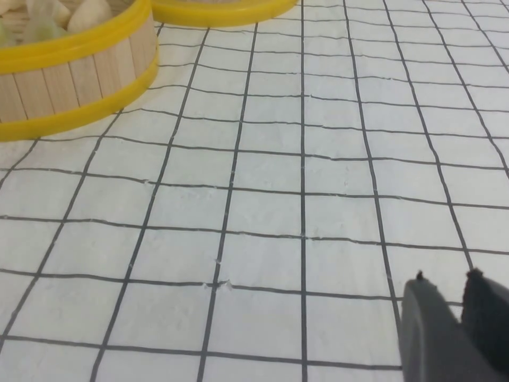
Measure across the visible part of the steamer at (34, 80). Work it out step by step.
True size ≈ 6.5 cm
Opposite edges: (27, 44), (45, 135)
Apparent size = √((45 − 27)² + (135 − 44)²) = 93 px
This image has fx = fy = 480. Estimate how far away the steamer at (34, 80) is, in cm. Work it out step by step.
Distance from the camera = focal length × true size / apparent size = 480 × 6.5 / 93 = 33.5 cm
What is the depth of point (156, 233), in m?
0.29
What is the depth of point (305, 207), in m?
0.31
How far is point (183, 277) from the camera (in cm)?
26.4
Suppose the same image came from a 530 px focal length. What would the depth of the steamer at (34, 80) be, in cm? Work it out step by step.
Distance from the camera = focal length × true size / apparent size = 530 × 6.5 / 93 = 37.0 cm
